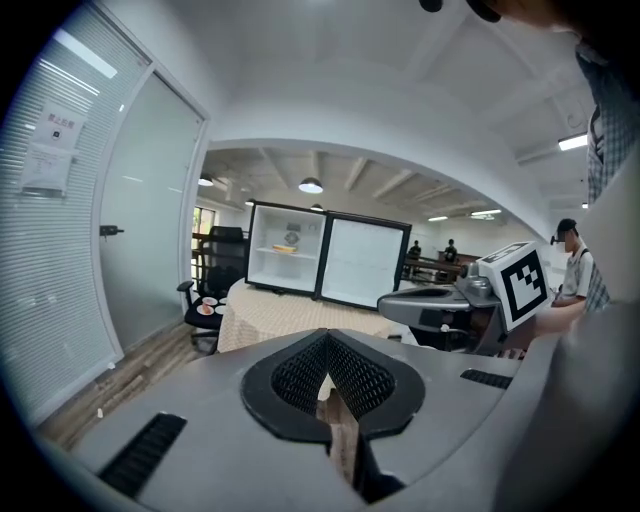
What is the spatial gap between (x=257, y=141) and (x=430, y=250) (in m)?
6.22

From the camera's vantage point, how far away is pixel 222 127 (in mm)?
1340

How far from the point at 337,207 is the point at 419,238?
3.29 meters

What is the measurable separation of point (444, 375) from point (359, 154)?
1945mm

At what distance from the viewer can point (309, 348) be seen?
0.09 metres

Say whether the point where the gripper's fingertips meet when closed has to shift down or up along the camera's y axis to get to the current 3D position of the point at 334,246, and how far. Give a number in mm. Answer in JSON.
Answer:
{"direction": "up", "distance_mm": 94}

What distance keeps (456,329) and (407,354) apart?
0.399ft

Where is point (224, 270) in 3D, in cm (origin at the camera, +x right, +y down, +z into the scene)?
(-97.3, 15.3, 132.8)

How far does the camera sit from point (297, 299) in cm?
79.0

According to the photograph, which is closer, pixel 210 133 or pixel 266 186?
pixel 210 133

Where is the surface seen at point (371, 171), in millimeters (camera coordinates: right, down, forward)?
(1458, -2554, 4170)

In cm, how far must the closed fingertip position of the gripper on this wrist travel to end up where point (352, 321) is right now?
59.4

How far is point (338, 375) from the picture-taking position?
8.7cm

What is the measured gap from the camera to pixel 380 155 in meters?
1.47

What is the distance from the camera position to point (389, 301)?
6.63 inches

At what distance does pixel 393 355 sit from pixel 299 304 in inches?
28.42

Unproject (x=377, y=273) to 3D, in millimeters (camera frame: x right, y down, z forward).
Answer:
(255, 88, 693)

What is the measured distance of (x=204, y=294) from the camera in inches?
47.08

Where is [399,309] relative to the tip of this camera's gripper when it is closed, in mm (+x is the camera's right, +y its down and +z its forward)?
(79, 9, 48)

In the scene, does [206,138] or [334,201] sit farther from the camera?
[334,201]

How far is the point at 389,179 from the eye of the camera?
4350 mm

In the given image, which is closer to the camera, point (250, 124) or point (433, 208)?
point (250, 124)

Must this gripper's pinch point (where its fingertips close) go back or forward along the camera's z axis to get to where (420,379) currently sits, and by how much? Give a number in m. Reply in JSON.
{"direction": "back", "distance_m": 0.064}

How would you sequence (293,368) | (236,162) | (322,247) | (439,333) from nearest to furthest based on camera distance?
(293,368), (439,333), (322,247), (236,162)

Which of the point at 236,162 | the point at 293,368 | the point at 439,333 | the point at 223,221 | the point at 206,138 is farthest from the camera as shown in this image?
the point at 223,221

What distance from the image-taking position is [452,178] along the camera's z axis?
4.801 ft

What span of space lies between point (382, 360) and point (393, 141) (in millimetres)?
2047
